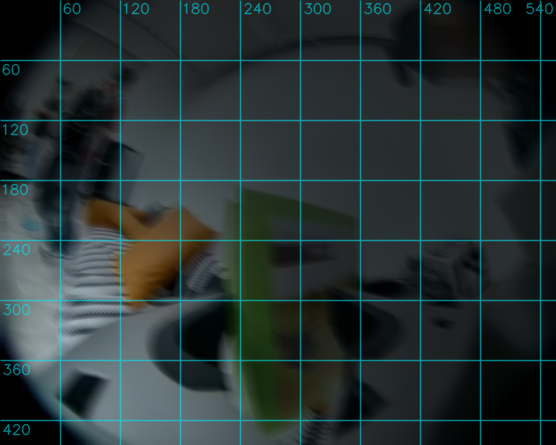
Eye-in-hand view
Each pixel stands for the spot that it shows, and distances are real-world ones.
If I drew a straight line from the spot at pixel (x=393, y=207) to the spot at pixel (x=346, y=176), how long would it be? 190mm
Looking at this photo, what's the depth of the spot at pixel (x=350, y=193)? 404mm
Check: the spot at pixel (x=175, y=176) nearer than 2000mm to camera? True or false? true
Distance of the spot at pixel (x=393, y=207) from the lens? 338mm
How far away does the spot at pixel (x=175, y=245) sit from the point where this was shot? 466mm
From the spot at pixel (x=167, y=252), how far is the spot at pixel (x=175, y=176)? 918mm
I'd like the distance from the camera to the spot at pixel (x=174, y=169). 1026mm
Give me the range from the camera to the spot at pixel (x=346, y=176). 417mm
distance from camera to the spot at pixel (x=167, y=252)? 436mm
